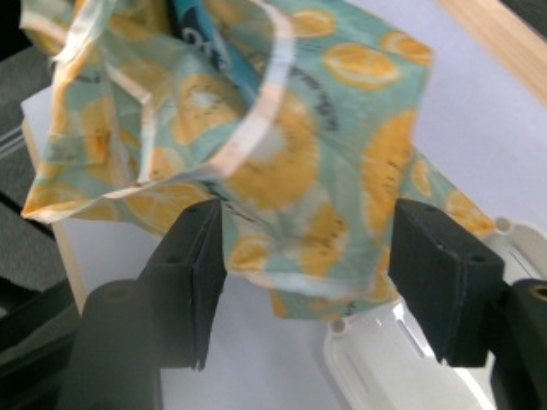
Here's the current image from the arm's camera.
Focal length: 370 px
1. Give me the range from the camera to the surface at (9, 248). In millimetres, please.
1173 millimetres
2. How far away does the surface at (525, 310) sit from the point where this was shot in millimetres?
61 millimetres
3. Looking at this photo, what's the depth of the surface at (383, 205) in millimetres?
131 millimetres
4. Distance of the surface at (351, 328) from camera < 600 millimetres? Reply YES or NO.
YES
5. Given the surface at (508, 26) and the surface at (339, 369), return the one farther from the camera.
the surface at (508, 26)
